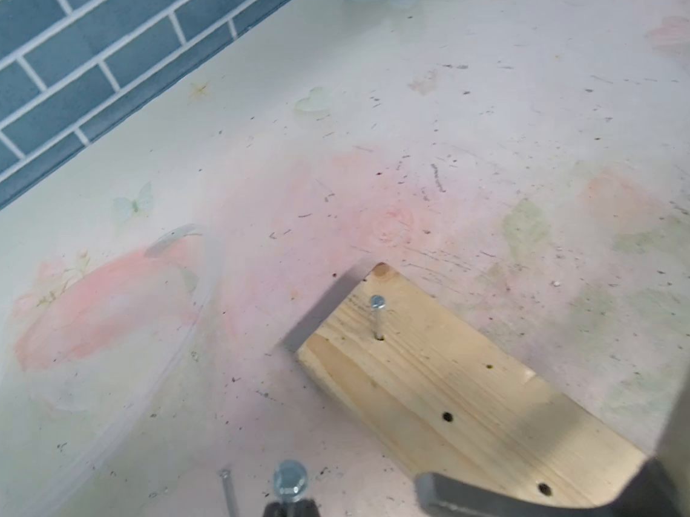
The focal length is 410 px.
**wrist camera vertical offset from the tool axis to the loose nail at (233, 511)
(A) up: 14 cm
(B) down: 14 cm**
B

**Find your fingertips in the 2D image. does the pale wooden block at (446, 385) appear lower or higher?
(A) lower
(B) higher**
B

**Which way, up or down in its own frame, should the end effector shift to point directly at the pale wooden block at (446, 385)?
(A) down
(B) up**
A

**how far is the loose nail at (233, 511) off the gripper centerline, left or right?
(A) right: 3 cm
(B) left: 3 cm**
B

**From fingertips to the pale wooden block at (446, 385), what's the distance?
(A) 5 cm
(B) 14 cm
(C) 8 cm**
B

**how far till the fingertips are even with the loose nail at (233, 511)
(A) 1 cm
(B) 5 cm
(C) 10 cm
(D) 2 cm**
C

